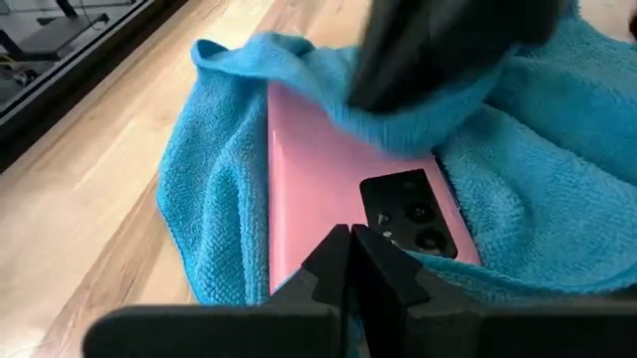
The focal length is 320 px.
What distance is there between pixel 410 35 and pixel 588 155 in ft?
0.310

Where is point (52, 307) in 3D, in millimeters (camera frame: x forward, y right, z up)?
(130, -109, -51)

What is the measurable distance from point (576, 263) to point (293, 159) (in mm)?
107

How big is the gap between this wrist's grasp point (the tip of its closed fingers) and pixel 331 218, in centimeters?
1.2

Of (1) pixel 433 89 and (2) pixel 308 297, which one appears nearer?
(2) pixel 308 297

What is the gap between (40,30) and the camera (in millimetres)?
2285

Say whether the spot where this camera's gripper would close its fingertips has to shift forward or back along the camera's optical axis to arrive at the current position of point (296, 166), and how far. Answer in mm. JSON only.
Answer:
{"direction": "forward", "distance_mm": 25}

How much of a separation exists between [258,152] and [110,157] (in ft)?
0.337

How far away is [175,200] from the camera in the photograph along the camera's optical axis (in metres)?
0.144

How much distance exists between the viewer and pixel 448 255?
4.19 inches

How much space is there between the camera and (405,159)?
135 mm

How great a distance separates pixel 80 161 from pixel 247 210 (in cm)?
13.1

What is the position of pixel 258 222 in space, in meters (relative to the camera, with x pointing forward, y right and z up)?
(0.125, -0.024, -0.016)

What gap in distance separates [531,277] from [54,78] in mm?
308

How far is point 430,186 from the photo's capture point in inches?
4.92

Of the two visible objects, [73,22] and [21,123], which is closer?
[21,123]

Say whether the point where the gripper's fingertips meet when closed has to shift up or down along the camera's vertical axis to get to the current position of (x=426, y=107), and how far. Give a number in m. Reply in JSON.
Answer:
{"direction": "up", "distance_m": 0.049}

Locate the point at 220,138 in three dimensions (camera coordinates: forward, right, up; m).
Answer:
(0.164, -0.051, 0.022)

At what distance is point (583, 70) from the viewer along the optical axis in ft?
0.533

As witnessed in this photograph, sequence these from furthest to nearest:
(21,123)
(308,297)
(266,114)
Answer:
1. (21,123)
2. (266,114)
3. (308,297)

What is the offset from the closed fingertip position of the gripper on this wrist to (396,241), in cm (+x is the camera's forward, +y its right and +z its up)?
(0.2, 1.6, -0.1)

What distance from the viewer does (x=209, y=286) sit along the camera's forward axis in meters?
0.116

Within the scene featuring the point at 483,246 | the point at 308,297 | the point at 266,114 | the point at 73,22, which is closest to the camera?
the point at 308,297

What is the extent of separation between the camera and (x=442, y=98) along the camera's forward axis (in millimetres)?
129

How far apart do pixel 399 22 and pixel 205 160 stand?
105 mm

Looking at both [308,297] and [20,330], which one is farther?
[20,330]

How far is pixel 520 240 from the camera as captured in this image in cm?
11.0
